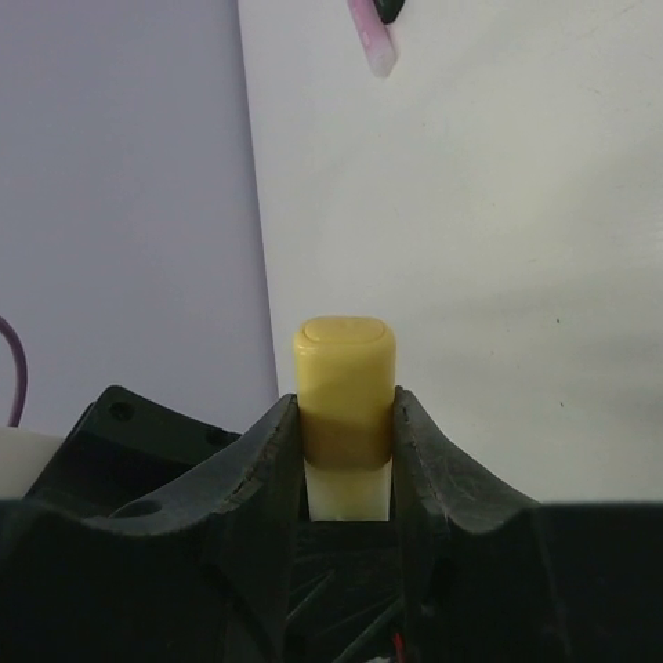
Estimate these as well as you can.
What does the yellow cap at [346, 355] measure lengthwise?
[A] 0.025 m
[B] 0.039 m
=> [B]
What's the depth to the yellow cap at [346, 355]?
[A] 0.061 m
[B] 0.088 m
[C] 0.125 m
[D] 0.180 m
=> [C]
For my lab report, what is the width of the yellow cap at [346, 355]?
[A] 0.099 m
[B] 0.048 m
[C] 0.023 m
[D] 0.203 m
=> [C]
